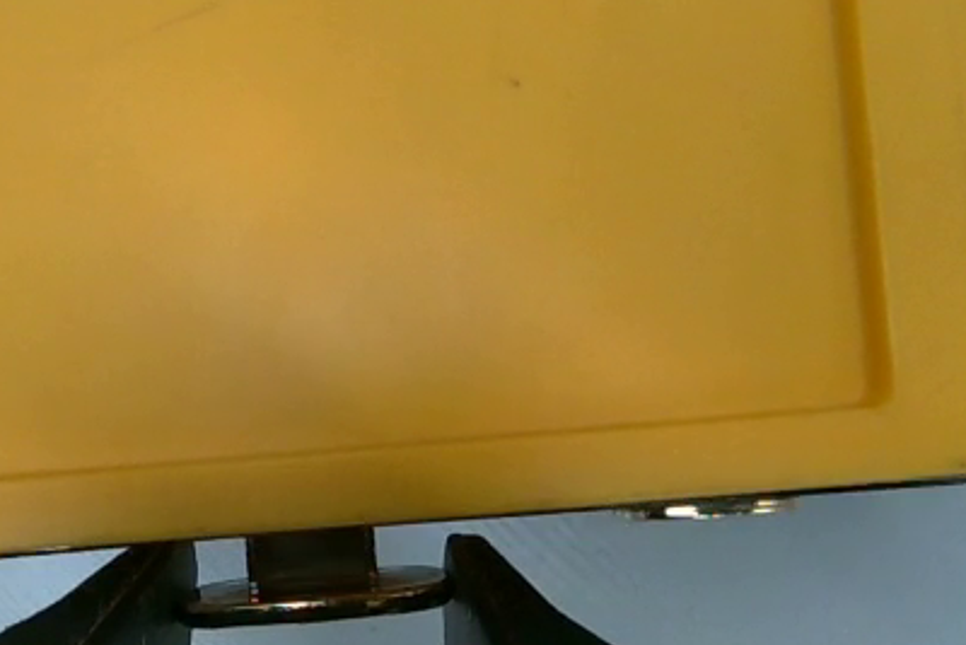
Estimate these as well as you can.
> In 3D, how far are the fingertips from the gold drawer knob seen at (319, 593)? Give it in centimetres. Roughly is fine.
2 centimetres.
